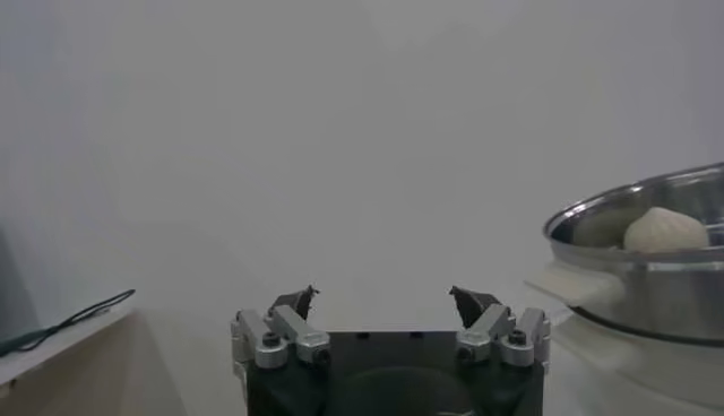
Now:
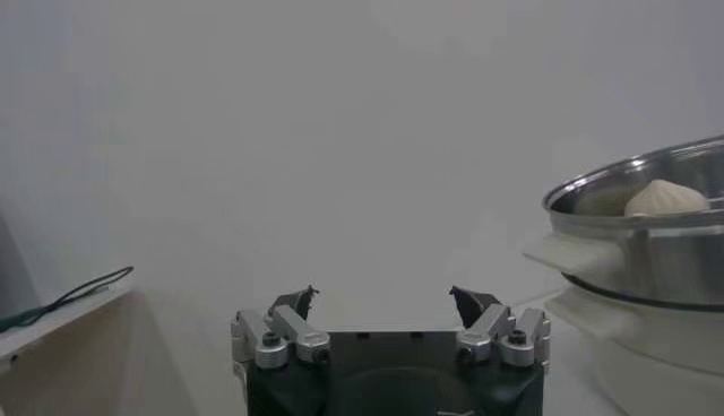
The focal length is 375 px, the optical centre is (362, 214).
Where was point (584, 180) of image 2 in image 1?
[583, 206]
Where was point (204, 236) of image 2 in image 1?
[206, 258]
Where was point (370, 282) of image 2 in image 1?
[371, 303]
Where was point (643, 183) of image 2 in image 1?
[642, 209]
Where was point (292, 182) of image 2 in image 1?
[294, 204]
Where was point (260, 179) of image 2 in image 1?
[263, 201]
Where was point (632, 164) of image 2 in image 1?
[631, 190]
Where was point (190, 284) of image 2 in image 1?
[192, 305]
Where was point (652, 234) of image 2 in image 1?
[651, 268]
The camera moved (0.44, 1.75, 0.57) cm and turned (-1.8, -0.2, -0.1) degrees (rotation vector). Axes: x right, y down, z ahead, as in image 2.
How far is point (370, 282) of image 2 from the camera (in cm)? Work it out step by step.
In image 1: (371, 303)
Lens distortion: small
Without the rotation = (371, 303) rotated by (1.8, 0.2, 0.1) degrees = (372, 291)
Shift in y = 291 - 282 = 9 px, too small to triangulate
Depth by eye: about 67.9 cm
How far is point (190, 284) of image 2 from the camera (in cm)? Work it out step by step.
In image 1: (192, 305)
Lens distortion: small
Without the rotation = (192, 305) rotated by (1.8, 0.2, 0.1) degrees = (195, 292)
Shift in y = 292 - 284 = 8 px, too small to triangulate
Depth by eye: about 68.1 cm
